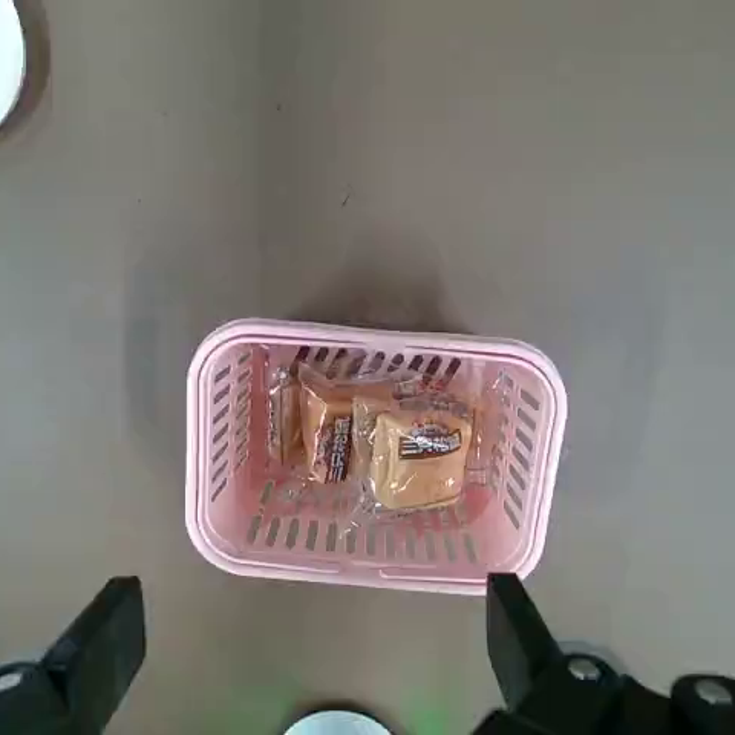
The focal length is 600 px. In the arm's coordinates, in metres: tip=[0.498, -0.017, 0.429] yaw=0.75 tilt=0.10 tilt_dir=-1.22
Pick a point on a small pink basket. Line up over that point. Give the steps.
Small pink basket: pixel (250, 527)
Spot straight below the gripper: (362, 336)
Error right in the image ≈ -0.094 m
Error up in the image ≈ -0.149 m
Image right, in the arm's axes = (cos(yaw), sin(yaw)) = (cos(0.75), sin(0.75)) = (0.732, 0.682)
Image up, in the arm's axes = (-sin(yaw), cos(yaw)) = (-0.682, 0.732)
Move = error right × image right + error up × image up = -0.094 × (0.732, 0.682) + (-0.149) × (-0.682, 0.732) = (0.033, -0.173) m
New position = tip + move = (0.498, -0.017) + (0.033, -0.173) = (0.531, -0.190) m
Length of the move = √(0.033² + (-0.173)²) = 0.176 m
Lined up already (within 0.02 m)? 0.176 ≥ 0.02, so no
